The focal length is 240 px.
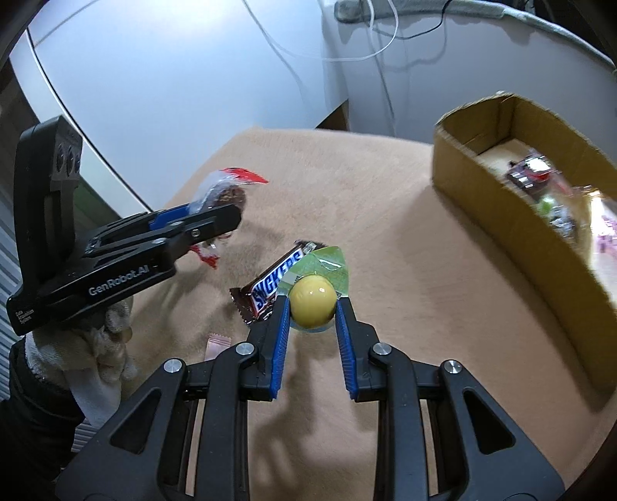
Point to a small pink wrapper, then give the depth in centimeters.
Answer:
(218,345), 16.1 centimeters

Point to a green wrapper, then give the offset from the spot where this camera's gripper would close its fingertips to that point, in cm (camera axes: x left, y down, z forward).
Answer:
(331, 266), offset (-1.0, -2.4, 0.1)

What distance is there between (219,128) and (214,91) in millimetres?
73

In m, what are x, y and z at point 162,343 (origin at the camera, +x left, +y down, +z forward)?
(0.143, 0.096, 0.181)

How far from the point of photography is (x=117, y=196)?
0.26m

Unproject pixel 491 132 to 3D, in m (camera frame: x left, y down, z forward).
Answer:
(-0.196, -0.121, 0.180)

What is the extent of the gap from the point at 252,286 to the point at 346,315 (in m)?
0.09

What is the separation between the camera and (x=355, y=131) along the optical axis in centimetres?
74.2

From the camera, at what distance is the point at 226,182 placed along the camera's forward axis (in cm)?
17.6

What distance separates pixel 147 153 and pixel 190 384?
35.6 cm

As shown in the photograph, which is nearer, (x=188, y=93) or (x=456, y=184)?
(x=456, y=184)

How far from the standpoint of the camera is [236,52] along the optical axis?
1.050 feet

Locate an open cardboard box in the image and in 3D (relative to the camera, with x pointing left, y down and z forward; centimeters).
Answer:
(513,216), at (-12.8, -1.7, 10.8)

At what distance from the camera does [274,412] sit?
127mm

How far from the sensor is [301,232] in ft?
0.68

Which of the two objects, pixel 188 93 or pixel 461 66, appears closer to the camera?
pixel 188 93

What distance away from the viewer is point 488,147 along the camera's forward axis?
0.629 feet

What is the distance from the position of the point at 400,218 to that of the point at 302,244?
3.29 inches

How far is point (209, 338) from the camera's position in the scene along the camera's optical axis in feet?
0.55

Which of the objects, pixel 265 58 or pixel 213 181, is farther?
pixel 265 58
